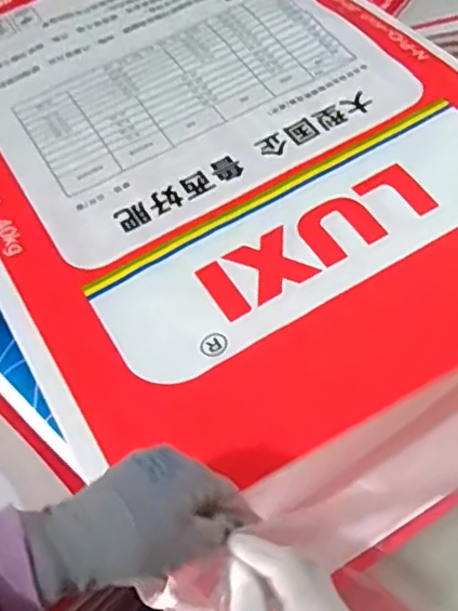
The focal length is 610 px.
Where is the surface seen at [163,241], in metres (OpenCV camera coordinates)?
(-0.057, -0.055, 0.613)

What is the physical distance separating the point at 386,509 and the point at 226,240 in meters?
0.296

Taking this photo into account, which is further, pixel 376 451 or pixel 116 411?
pixel 116 411

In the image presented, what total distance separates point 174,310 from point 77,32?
427mm

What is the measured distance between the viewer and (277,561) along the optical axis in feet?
1.149

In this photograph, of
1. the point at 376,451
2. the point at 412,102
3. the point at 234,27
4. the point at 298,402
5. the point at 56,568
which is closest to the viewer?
the point at 56,568

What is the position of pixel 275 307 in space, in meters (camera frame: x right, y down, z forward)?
(0.044, 0.005, 0.540)

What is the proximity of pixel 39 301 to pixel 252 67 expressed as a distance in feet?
1.159

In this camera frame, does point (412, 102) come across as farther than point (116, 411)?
Yes

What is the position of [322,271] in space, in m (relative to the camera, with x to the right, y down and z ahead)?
(0.086, -0.027, 0.551)

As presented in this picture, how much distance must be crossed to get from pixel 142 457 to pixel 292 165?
0.364 metres

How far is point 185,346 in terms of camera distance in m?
0.533

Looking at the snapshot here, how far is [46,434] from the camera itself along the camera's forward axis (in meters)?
0.496

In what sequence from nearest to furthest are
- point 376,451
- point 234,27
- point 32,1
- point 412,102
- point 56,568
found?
point 56,568 → point 376,451 → point 412,102 → point 234,27 → point 32,1

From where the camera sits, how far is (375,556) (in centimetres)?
40.3

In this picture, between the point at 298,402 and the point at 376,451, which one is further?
the point at 298,402

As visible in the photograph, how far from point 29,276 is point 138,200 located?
0.126 meters

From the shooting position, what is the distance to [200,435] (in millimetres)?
489

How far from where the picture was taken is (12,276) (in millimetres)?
614

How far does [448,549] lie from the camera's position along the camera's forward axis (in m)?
0.410

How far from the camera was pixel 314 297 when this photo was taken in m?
0.539

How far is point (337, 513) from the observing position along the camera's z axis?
1.346 ft

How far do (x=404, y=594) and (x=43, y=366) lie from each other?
0.348m
